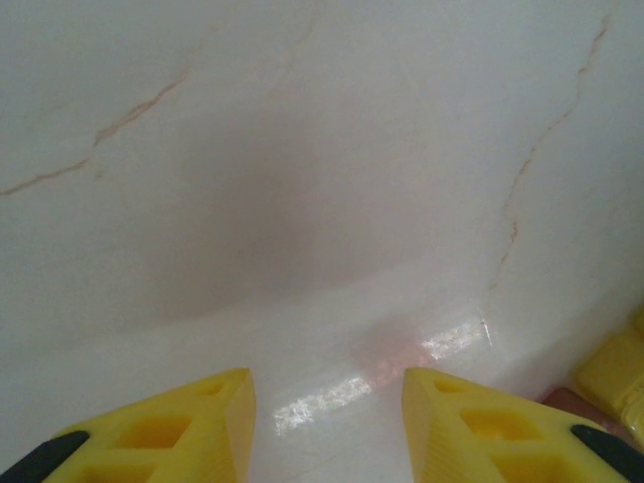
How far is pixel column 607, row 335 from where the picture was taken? approximately 14.2cm
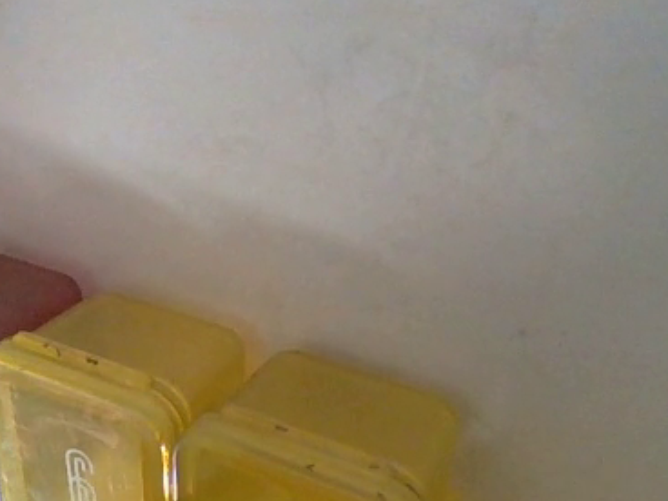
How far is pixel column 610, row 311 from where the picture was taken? approximately 8.1cm
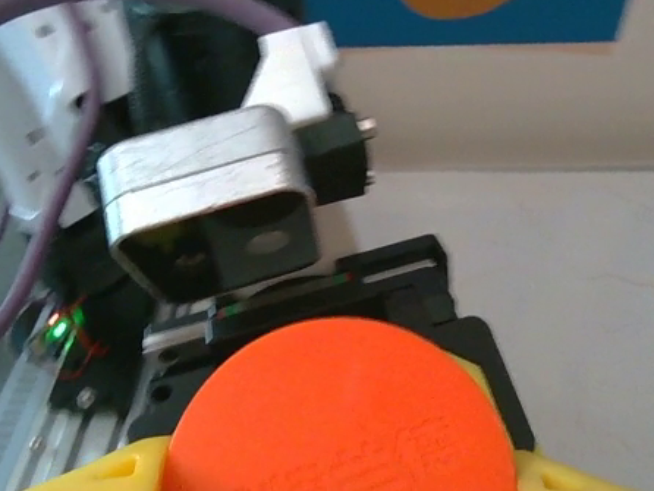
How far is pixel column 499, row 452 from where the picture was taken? approximately 7.5cm
